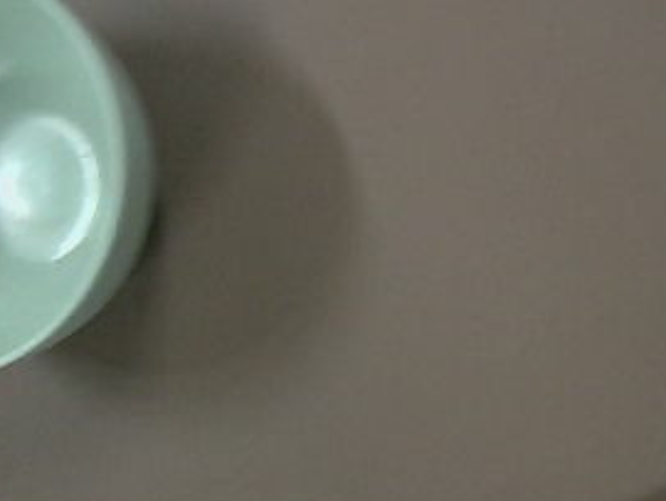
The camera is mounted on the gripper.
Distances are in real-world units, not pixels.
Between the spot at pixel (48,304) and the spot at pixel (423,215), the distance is 13 centimeters.
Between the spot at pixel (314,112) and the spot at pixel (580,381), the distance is 13 centimeters.
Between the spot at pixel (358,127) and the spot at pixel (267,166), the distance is 3 centimeters.
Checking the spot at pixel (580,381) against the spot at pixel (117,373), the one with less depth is the spot at pixel (580,381).
